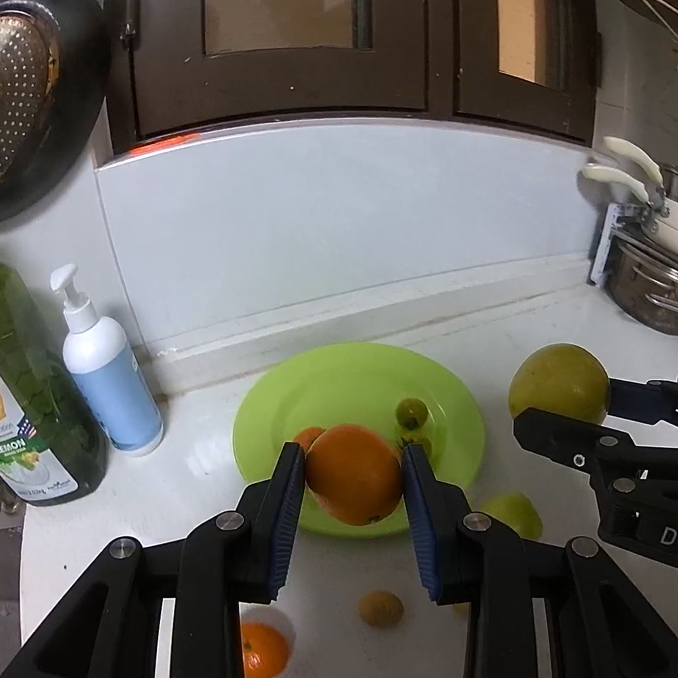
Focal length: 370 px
Query: So to get the round lime-green plastic plate at column 357, row 373 to the round orange at column 354, row 474, are we moving it closer to the camera or farther from the camera?
Result: closer
Query: Is the measured width of the round orange at column 354, row 474 above 1cm?
Result: yes
